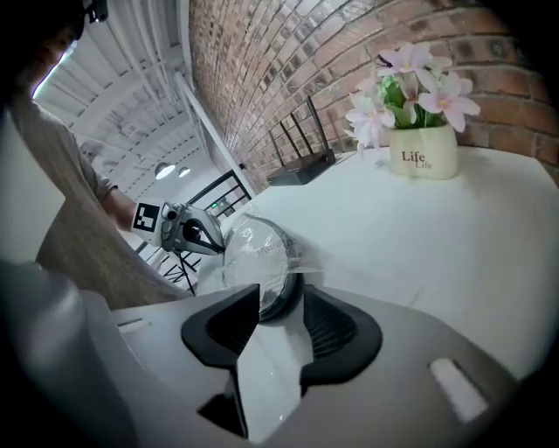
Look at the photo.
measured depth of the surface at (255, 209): 421 millimeters
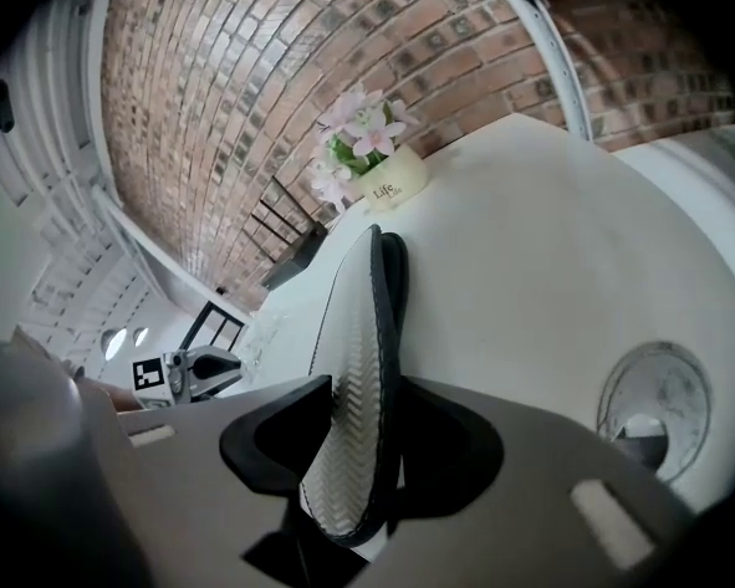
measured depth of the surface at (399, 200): 299 millimeters
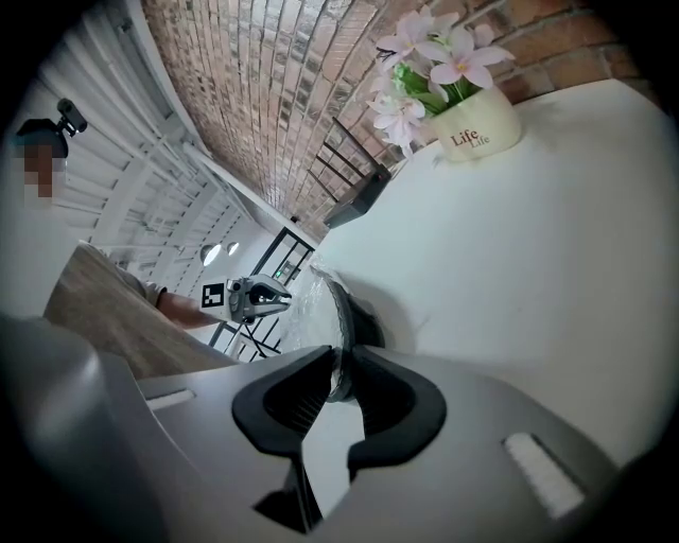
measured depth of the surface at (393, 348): 124 millimeters
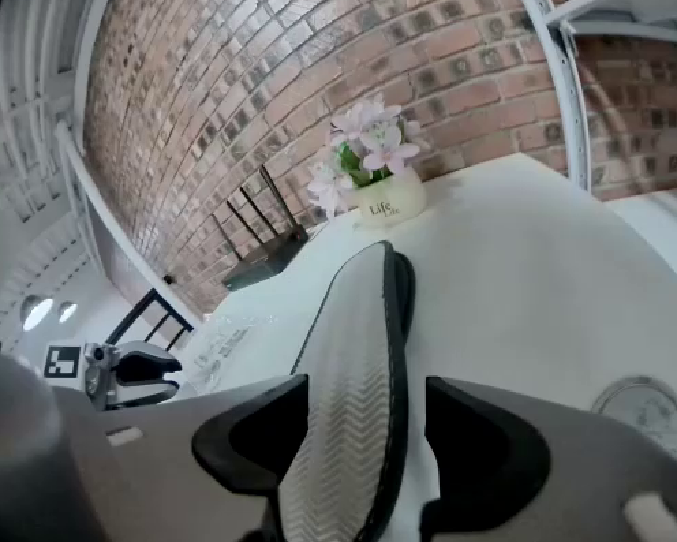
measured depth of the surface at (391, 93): 353 millimeters
